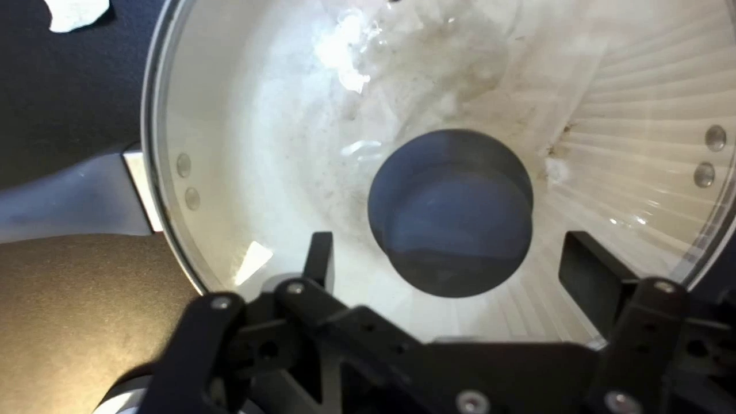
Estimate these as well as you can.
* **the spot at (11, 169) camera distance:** 27.0 cm
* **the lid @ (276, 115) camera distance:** 24.9 cm
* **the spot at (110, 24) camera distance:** 23.3 cm
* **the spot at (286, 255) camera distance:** 28.2 cm
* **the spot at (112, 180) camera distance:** 20.8 cm
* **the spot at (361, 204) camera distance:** 27.5 cm
